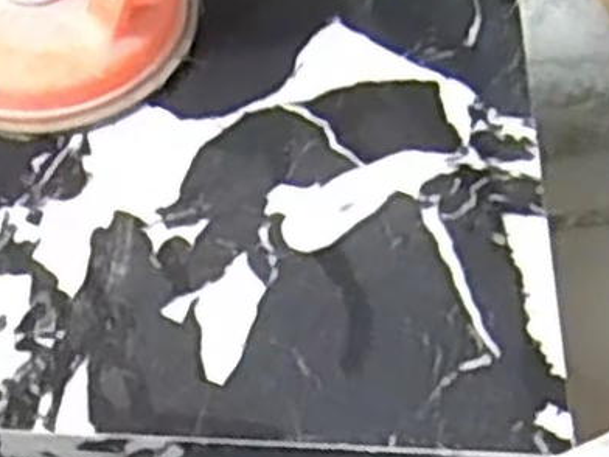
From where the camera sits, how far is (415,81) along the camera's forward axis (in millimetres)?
414

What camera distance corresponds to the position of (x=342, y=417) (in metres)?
0.34

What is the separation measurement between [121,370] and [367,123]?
0.13 m

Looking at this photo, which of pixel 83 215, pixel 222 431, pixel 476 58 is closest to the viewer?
pixel 222 431

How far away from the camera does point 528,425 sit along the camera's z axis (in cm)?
34.2

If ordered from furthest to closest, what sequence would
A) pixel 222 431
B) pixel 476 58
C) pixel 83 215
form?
pixel 476 58
pixel 83 215
pixel 222 431

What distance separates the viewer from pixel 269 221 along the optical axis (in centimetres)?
37.9

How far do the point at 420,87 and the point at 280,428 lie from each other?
0.474ft

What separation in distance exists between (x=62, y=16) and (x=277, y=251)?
12.0 cm

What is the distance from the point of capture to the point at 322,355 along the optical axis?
0.35 meters

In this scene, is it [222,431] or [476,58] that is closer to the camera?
[222,431]

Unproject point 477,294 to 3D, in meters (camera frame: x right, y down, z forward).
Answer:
(0.056, 0.022, 0.366)

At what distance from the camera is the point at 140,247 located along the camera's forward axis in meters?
0.37

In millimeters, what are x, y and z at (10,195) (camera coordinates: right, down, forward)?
(-106, -12, 382)

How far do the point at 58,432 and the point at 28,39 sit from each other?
0.14m

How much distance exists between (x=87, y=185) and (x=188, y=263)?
0.05 meters

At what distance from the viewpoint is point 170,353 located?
13.83 inches

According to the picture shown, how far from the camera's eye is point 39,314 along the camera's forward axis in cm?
35.8

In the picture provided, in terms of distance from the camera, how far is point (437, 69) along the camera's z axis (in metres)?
0.42

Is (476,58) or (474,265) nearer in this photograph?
(474,265)

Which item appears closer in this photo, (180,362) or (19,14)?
(180,362)

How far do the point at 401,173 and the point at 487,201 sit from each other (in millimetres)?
31

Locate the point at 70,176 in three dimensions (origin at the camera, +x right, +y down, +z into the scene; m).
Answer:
(-0.085, -0.019, 0.389)
